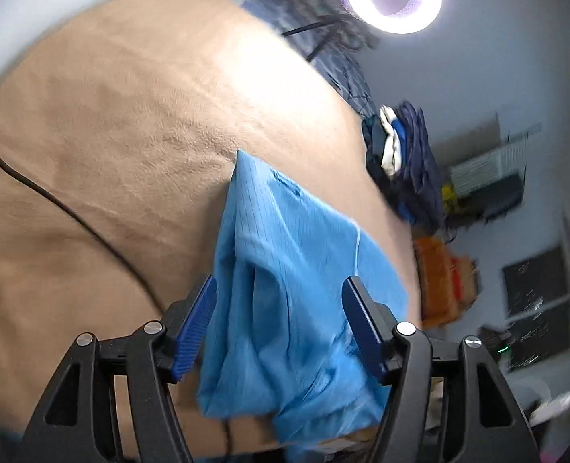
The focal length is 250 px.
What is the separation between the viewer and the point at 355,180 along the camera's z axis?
0.515m

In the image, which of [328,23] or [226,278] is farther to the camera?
[328,23]

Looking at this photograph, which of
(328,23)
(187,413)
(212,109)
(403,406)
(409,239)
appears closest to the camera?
(403,406)

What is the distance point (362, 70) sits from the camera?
1.438 meters

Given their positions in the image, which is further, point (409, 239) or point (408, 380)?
point (409, 239)

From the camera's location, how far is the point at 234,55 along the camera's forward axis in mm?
317

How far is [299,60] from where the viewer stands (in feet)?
1.681

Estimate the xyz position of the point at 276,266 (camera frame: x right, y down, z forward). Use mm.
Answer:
(-6, 26, 183)

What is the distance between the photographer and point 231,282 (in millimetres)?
191

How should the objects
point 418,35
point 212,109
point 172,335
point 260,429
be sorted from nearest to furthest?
point 172,335
point 260,429
point 212,109
point 418,35

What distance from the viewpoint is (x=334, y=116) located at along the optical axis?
0.548 metres

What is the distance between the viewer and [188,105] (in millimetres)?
230

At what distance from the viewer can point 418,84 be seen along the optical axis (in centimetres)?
149.4

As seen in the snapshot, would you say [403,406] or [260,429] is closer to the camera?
[403,406]

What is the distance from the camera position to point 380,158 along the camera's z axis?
60.0 centimetres

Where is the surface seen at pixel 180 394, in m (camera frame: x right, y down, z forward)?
(-0.082, 0.134, 0.155)

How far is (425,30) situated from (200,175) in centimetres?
184.0

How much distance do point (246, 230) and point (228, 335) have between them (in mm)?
83

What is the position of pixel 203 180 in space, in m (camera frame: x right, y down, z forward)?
(-0.080, -0.049, 0.228)

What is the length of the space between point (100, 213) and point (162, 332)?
133 mm

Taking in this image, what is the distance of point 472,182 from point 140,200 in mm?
2651

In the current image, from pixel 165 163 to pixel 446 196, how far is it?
2618mm
